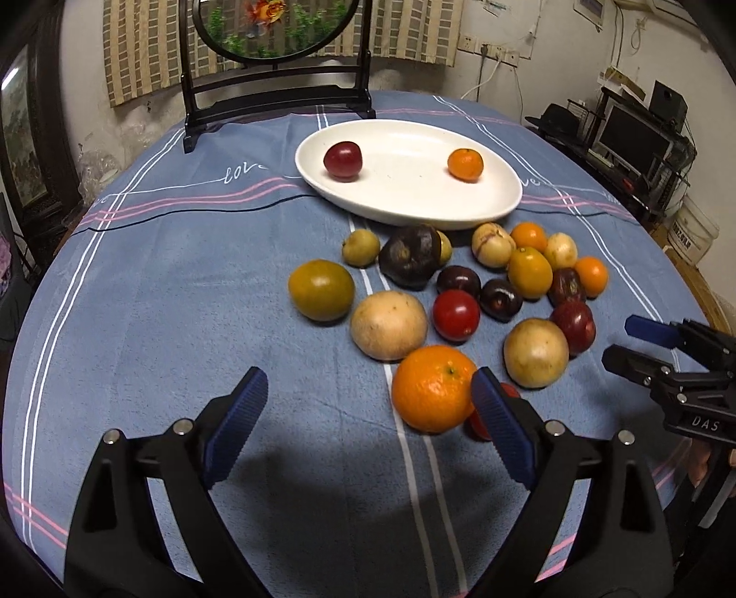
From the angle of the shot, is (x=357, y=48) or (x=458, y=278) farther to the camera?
(x=357, y=48)

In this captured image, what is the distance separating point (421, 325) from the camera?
158 millimetres

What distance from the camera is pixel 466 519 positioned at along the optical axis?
0.335 ft

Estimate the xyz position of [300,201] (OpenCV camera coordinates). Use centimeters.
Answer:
(-6.4, -8.5, 25.2)

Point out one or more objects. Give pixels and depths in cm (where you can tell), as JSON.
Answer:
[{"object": "white oval plate", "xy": [414, 221], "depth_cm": 21.3}, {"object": "red plum", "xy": [343, 160], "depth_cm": 26.6}, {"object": "mandarin", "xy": [466, 164], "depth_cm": 29.2}, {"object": "monitor", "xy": [635, 138]}, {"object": "large orange", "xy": [433, 389], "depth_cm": 12.2}, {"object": "black stand", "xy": [276, 101], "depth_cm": 43.1}]

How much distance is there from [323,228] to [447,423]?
183mm

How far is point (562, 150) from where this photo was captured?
3.179 ft

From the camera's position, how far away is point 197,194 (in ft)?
0.886

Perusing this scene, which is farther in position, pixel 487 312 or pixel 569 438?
pixel 487 312

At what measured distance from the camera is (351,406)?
0.146 metres

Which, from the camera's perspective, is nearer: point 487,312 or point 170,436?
point 170,436

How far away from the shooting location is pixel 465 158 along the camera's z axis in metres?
0.291

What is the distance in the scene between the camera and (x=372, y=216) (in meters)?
0.224

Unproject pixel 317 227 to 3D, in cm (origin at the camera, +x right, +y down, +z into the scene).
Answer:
(-4.4, -5.7, 24.1)

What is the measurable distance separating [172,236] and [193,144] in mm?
274

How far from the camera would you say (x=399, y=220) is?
217 mm

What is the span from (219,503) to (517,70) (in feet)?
5.428

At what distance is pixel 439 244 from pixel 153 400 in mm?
218
